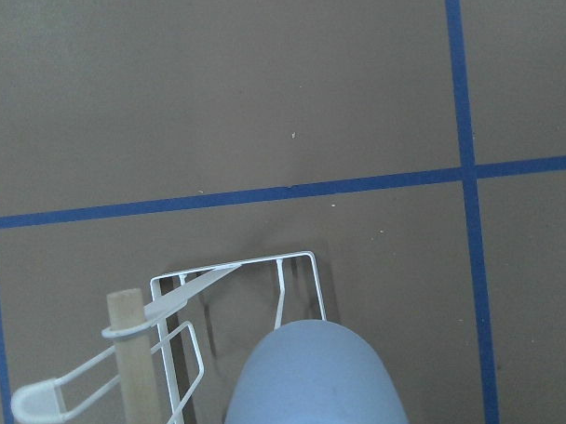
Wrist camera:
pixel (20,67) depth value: 0.371 meters
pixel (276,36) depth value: 0.336 meters
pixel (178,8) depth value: 0.348 meters
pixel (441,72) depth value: 0.318 meters
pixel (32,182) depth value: 0.371 meters
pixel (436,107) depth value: 0.319 meters
